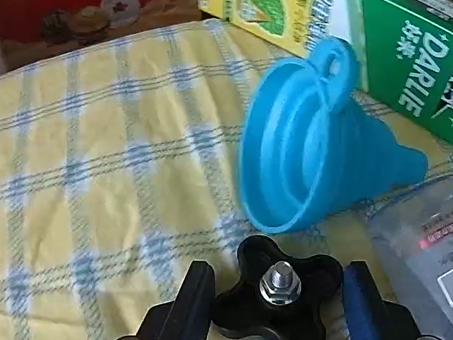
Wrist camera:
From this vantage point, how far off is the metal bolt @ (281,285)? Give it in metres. about 0.113 m
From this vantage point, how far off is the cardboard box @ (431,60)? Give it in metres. about 0.164 m
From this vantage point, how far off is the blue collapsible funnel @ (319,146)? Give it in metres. about 0.112 m
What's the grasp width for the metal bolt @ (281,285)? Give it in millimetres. about 12 mm
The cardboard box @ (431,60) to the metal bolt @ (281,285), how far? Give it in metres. about 0.122 m
